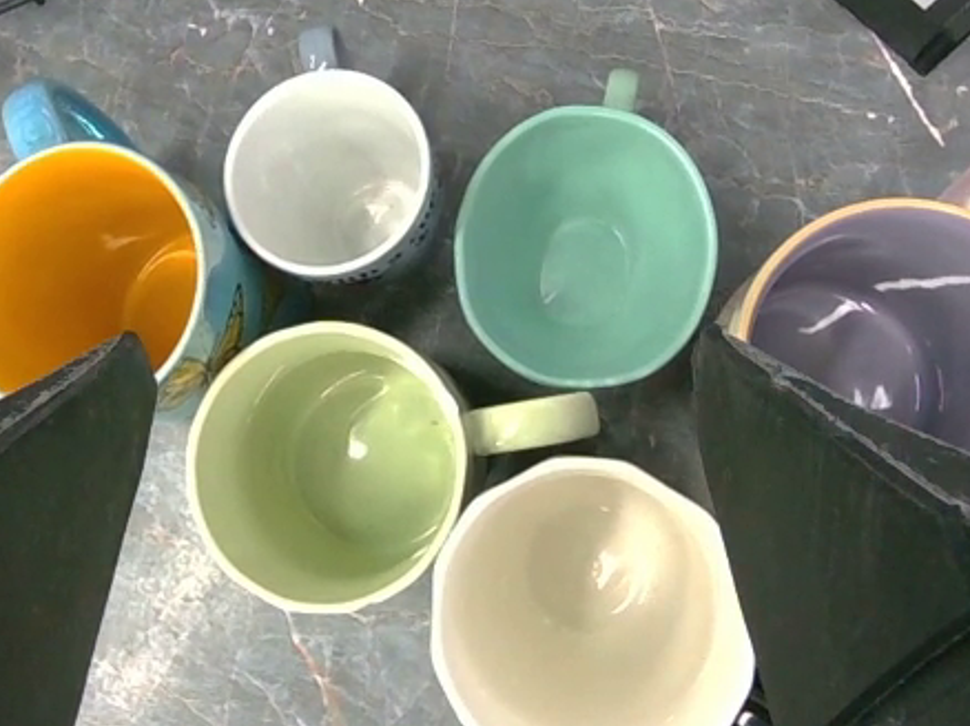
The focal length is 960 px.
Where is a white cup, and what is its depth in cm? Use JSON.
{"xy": [333, 195], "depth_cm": 34.6}
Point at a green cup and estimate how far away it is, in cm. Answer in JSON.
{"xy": [587, 235], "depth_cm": 37.3}
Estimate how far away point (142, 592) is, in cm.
38.1
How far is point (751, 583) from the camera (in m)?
0.123
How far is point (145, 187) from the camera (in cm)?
31.2
